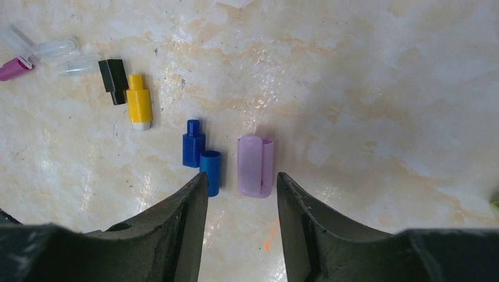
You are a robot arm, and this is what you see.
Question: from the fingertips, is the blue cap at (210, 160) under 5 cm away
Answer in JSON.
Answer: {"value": true}

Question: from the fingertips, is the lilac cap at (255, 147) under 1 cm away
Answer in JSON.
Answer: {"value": false}

